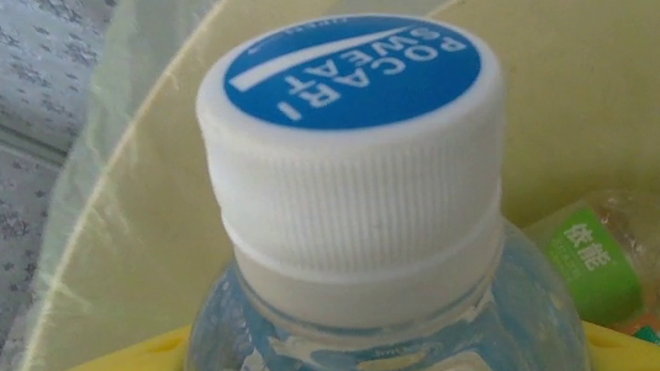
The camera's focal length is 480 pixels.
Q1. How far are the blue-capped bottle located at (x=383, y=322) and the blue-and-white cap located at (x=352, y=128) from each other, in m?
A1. Best guess: 0.025 m.

